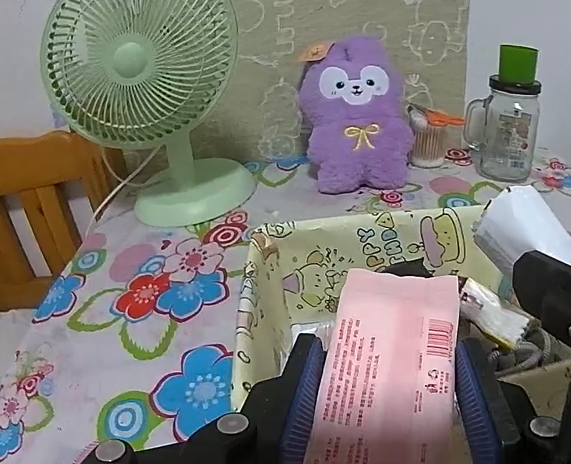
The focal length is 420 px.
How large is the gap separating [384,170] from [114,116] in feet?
1.072

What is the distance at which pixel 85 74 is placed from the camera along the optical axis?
37.2cm

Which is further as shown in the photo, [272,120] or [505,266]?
[272,120]

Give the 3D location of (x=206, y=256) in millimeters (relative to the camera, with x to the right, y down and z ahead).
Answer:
(-85, 26, 440)

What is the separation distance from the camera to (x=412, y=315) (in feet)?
0.399

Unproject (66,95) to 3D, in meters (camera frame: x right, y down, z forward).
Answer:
(-0.243, -0.141, 0.389)

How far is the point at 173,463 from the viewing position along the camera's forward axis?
7.6 cm

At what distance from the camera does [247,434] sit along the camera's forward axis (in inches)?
3.05

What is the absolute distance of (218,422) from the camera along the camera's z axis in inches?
3.23

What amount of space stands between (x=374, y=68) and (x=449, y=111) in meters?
0.169

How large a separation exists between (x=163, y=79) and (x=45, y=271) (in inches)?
22.96

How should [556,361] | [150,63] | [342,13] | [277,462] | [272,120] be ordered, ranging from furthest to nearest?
1. [272,120]
2. [342,13]
3. [150,63]
4. [556,361]
5. [277,462]

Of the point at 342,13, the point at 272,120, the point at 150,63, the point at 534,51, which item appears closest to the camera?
the point at 150,63

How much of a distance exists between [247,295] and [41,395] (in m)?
0.232

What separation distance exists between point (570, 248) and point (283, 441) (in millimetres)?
107

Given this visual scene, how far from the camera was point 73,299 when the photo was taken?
40.5cm

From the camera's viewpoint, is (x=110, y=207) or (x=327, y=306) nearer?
(x=327, y=306)

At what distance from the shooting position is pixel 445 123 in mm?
502

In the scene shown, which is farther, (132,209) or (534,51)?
(132,209)

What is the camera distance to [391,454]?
95 mm

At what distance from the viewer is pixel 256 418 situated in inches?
3.35

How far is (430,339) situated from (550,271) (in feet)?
0.132

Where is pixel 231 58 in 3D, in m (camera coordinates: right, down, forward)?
(-0.063, -0.178, 0.408)
